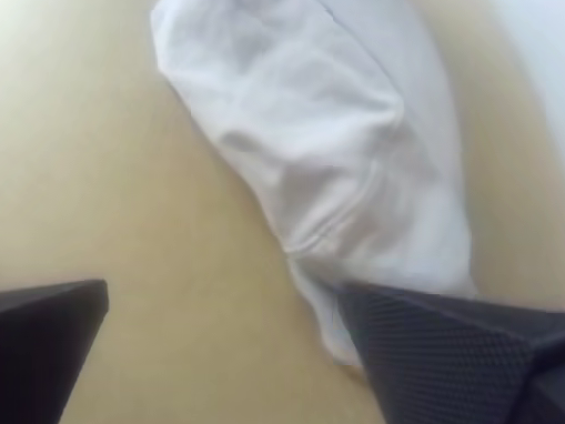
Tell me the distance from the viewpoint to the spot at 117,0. 22.6 centimetres
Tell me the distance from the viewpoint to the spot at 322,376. 22.8 centimetres
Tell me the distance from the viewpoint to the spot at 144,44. 22.8 centimetres
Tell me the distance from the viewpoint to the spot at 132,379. 18.3 centimetres
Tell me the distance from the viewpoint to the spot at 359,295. 10.8 centimetres
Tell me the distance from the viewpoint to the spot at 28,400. 6.0 centimetres
